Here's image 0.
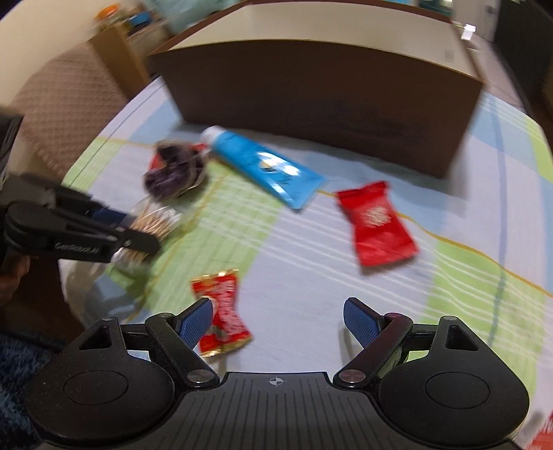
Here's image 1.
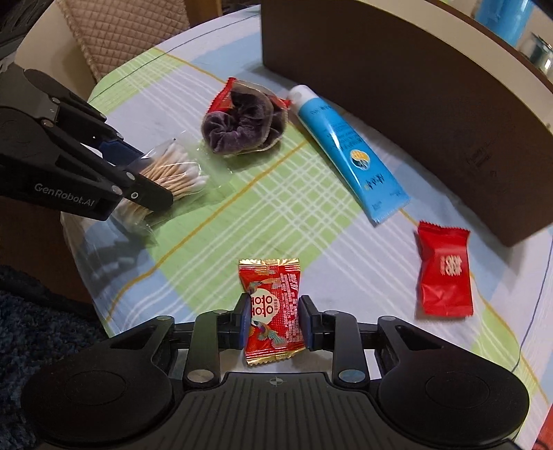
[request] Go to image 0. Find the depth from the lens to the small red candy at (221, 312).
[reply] about 18.9 cm
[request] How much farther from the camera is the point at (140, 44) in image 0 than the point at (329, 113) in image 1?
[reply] 47.8 cm
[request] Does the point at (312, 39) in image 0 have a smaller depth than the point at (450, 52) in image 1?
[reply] no
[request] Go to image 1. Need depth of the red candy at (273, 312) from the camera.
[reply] about 13.4 cm
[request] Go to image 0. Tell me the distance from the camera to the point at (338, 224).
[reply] about 21.4 cm
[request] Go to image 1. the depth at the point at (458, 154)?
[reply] about 16.5 cm
